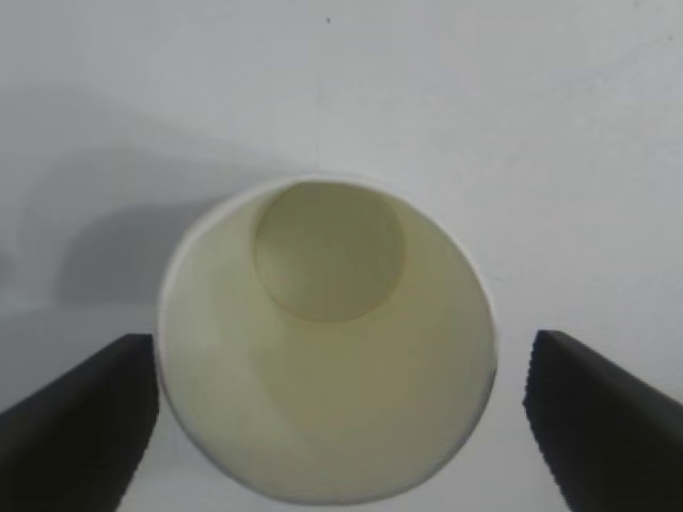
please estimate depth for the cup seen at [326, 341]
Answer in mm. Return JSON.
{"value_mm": 185}

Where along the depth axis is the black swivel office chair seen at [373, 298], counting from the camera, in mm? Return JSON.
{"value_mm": null}

